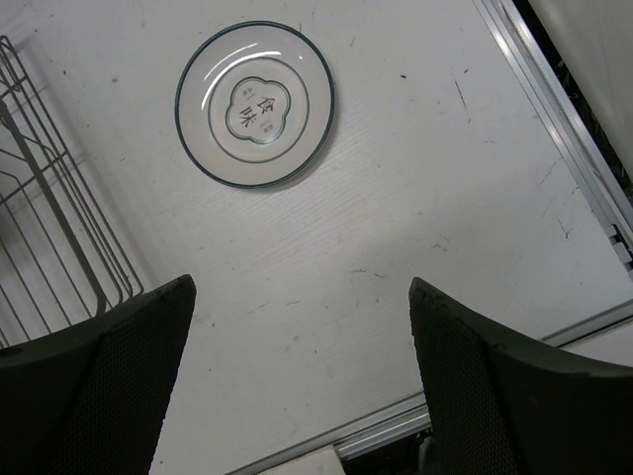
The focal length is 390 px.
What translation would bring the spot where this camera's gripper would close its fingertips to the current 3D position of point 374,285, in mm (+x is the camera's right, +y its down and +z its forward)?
(68, 28, 264)

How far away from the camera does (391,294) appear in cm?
41.1

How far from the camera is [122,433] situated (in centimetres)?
9.5

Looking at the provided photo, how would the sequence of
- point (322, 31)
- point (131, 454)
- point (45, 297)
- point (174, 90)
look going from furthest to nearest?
point (45, 297) > point (174, 90) > point (322, 31) > point (131, 454)

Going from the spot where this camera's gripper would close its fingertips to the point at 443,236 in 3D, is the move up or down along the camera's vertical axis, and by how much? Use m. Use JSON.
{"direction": "up", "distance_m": 0.024}

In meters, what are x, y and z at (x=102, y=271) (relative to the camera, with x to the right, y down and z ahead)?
(-0.264, 0.035, 0.474)

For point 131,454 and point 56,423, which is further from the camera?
point 131,454

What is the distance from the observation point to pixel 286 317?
43.2 centimetres

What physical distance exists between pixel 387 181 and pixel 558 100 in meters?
0.18

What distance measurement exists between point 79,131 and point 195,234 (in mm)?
202

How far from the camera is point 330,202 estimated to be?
1.379 feet

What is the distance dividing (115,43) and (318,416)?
503 mm

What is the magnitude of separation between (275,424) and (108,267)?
10.82 inches

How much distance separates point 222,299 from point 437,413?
1.191 ft

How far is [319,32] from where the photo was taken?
0.42m

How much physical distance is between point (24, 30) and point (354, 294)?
532 mm

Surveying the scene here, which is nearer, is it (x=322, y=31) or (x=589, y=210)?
(x=589, y=210)

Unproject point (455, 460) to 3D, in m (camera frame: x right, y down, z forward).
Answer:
(0.036, 0.057, 0.100)

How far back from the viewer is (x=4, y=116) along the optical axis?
465mm

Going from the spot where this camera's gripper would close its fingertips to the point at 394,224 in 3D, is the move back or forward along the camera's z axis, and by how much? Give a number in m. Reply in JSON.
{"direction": "forward", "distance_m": 0.259}

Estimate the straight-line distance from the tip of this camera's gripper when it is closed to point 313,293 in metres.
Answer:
0.28

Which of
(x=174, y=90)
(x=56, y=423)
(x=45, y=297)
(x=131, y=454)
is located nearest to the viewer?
(x=56, y=423)

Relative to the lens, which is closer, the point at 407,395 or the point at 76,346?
the point at 76,346

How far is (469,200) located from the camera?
0.39m

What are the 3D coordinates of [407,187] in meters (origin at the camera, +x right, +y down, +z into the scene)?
(0.095, -0.058, 0.405)

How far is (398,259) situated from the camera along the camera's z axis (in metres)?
0.41

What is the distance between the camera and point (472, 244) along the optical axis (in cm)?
39.4
